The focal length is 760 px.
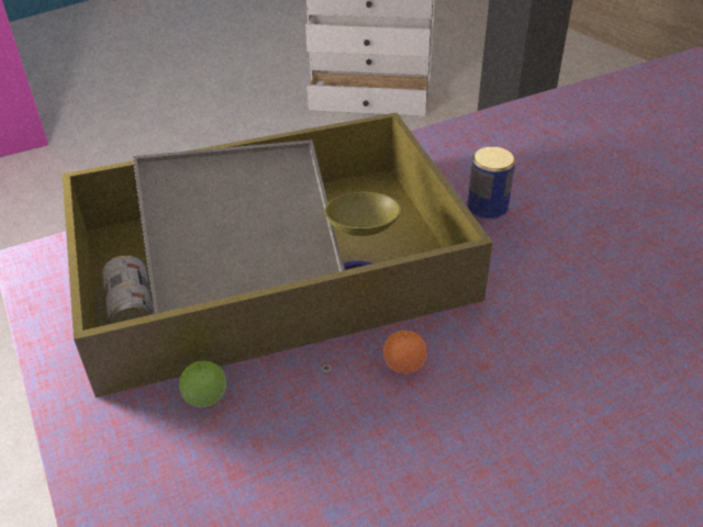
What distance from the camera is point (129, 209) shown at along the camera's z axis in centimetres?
134.2

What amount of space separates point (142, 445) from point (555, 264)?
71.0 centimetres

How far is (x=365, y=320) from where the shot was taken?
3.736 ft

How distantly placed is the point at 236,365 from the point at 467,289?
0.368 meters

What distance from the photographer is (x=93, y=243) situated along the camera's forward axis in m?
1.316

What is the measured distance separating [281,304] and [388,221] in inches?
9.73

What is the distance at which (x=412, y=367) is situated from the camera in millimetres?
1058

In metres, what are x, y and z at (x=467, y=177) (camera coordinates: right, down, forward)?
(0.222, -0.165, 1.453)

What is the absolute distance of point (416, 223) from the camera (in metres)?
1.344

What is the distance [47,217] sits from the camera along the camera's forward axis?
2759mm

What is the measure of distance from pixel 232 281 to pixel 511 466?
1.578 ft

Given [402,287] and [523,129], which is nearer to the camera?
[402,287]

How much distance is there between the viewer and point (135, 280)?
1.151 metres

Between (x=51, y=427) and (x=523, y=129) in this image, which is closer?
(x=51, y=427)

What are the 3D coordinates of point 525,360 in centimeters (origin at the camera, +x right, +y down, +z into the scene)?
(25.4, 14.2, 110.3)

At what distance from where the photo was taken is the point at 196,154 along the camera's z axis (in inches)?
47.90

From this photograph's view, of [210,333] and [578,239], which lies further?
[578,239]
